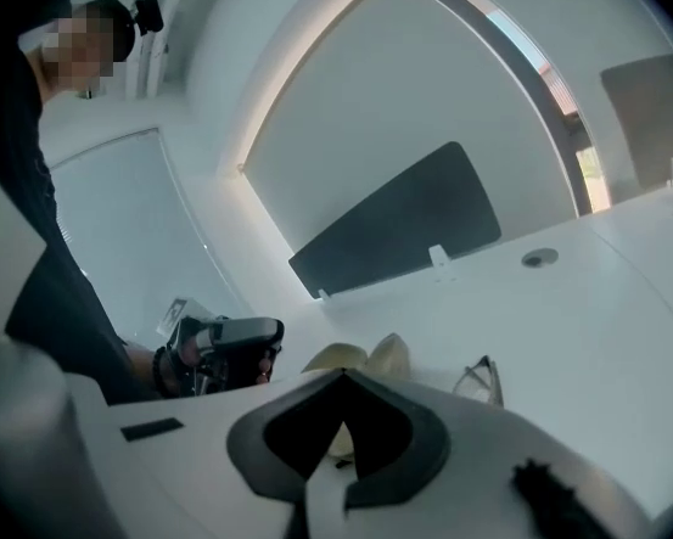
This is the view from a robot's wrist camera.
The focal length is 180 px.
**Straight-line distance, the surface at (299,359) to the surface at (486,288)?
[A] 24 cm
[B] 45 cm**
B

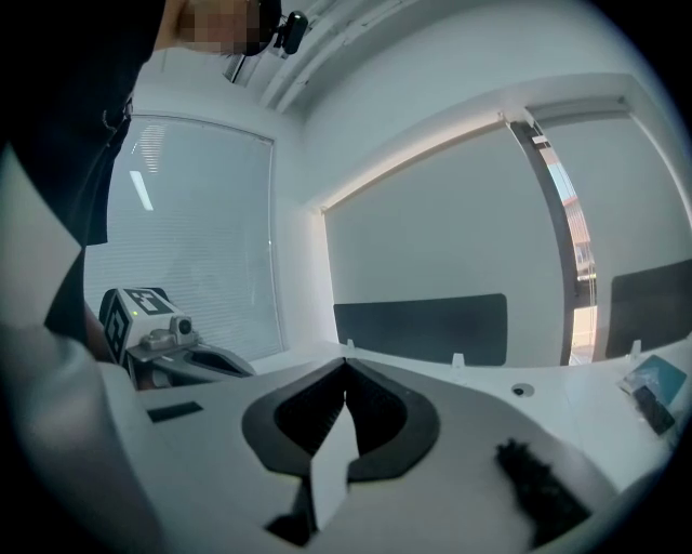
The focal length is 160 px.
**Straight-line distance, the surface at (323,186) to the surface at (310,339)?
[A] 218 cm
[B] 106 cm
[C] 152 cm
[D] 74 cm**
B

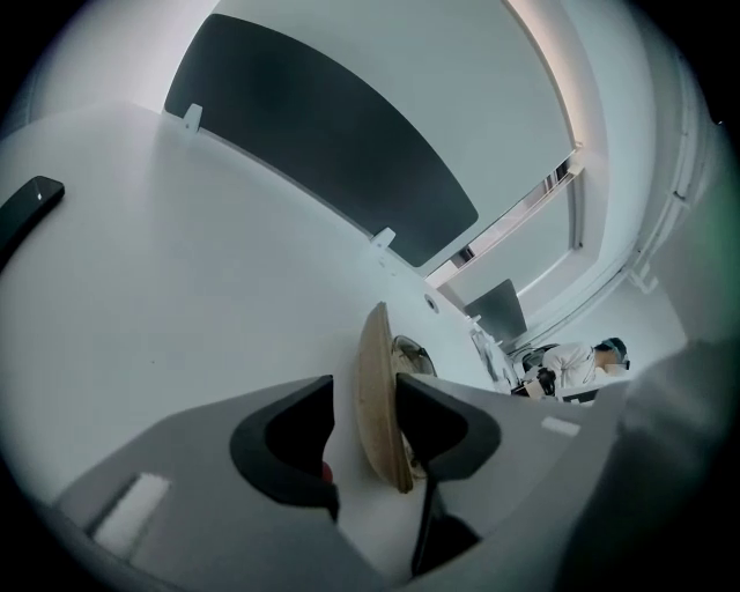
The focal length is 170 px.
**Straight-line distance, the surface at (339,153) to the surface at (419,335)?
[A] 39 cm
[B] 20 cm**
A

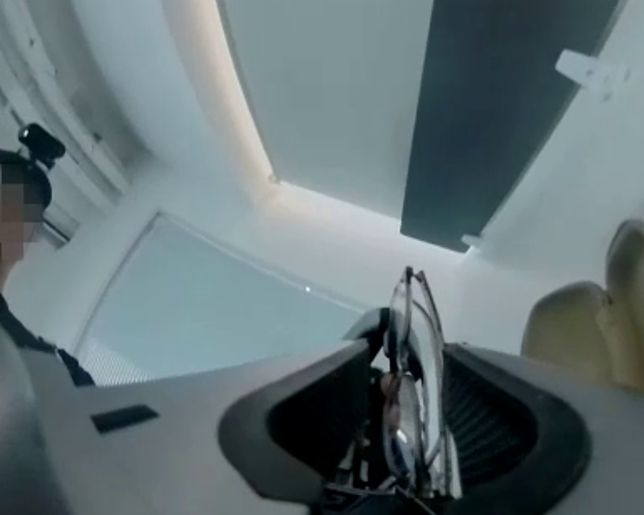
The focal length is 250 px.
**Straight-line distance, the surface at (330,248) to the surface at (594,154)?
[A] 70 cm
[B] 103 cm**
B

